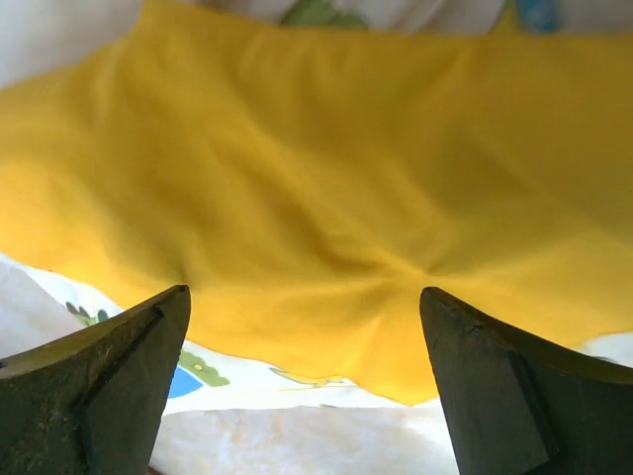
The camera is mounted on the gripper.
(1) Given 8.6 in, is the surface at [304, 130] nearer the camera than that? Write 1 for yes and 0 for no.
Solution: 1
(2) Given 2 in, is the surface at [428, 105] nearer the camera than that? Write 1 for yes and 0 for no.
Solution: 0
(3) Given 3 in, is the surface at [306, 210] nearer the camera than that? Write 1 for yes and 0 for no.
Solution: 0
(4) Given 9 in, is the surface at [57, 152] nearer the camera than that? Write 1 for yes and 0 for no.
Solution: 1
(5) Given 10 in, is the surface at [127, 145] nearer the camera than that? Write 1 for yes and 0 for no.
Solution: 1
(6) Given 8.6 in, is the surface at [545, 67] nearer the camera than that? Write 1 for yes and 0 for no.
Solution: 1
